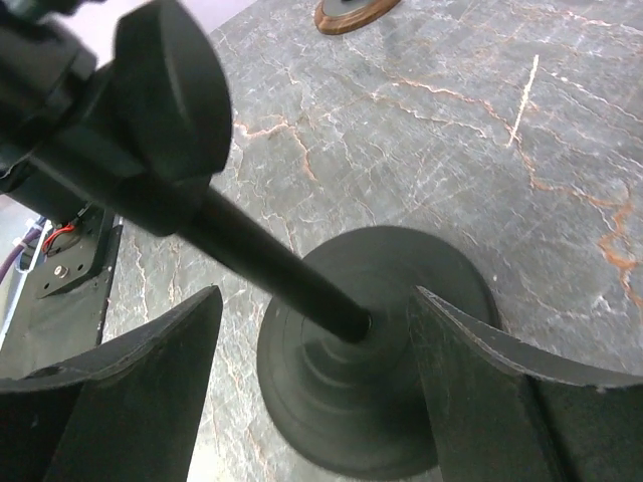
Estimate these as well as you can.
The z-distance from the camera to the spot at pixel column 505, row 35 is 9.7 in.
Out of the spot at pixel column 618, row 173 and the spot at pixel column 176, row 224, closest to the camera is the spot at pixel column 176, row 224.
The direct distance between the spot at pixel column 408, row 283 and the spot at pixel column 618, row 173 works out to 4.0 in.
